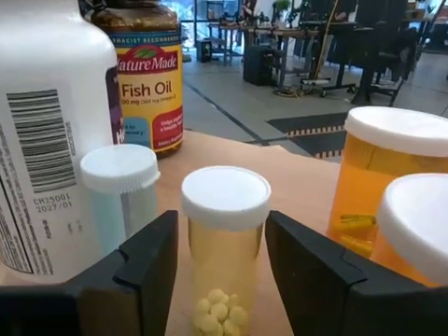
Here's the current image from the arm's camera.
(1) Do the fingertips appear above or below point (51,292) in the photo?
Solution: Above
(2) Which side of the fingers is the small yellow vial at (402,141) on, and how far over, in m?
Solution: Right 0.067 metres
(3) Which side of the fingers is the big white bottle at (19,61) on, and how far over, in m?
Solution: Left 0.066 metres
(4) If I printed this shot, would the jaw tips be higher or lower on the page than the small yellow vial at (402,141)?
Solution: Lower
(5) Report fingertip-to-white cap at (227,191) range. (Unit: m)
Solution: 0.020 metres
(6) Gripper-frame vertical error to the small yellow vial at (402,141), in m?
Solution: Up 0.025 metres
